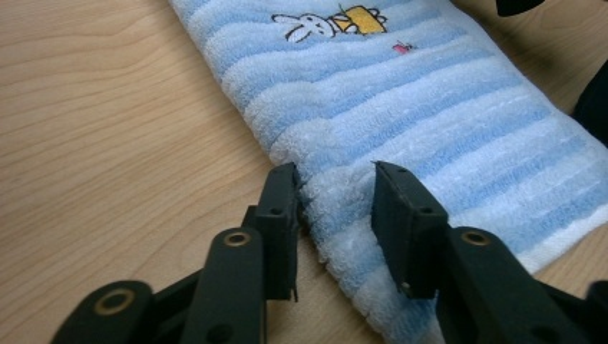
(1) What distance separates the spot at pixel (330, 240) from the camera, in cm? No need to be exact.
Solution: 9 centimeters.
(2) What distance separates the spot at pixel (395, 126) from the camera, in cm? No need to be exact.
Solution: 11 centimeters.
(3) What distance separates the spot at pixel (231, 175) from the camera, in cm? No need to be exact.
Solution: 12 centimeters.
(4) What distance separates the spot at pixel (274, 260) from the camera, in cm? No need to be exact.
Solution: 7 centimeters.
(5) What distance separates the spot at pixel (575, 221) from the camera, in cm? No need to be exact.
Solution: 11 centimeters.
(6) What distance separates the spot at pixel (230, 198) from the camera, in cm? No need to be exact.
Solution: 11 centimeters.
